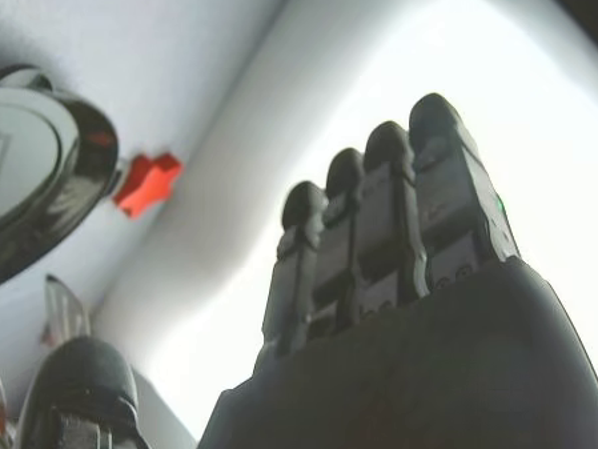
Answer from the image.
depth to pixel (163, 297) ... 474mm
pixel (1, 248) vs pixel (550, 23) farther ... Pixel (550, 23)
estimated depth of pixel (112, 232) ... 384mm
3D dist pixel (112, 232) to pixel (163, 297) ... 117mm
